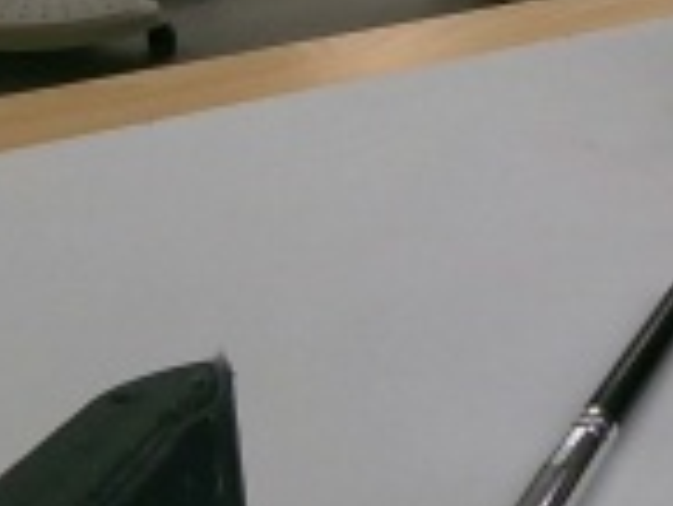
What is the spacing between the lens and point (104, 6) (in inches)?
76.12

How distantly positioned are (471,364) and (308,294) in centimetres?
6.3

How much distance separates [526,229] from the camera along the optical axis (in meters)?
0.36

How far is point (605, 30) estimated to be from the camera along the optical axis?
1.643 ft

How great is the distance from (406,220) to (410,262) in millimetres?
27

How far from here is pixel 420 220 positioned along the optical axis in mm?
368

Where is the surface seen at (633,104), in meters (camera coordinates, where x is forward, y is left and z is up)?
(0.433, -0.130, 0.066)

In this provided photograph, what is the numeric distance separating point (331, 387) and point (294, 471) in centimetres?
3.4

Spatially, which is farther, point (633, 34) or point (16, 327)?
point (633, 34)

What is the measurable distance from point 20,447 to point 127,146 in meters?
0.17

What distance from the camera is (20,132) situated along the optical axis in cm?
48.4

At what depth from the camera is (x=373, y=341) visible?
1.027 ft

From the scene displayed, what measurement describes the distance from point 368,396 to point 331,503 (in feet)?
0.13

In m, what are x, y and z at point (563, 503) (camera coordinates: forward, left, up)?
(0.241, -0.056, -0.062)

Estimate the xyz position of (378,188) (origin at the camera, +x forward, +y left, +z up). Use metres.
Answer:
(0.388, -0.017, 0.024)

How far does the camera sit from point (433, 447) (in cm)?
27.2

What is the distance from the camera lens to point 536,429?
274mm

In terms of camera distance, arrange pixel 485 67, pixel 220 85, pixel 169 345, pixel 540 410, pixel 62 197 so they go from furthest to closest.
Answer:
pixel 220 85 > pixel 485 67 > pixel 62 197 > pixel 169 345 > pixel 540 410

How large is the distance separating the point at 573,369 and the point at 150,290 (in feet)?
0.46

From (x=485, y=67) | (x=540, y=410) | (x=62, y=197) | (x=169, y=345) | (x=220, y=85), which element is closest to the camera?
(x=540, y=410)

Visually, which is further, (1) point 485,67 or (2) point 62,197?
(1) point 485,67

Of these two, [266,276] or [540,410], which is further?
[266,276]

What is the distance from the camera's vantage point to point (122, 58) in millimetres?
1982
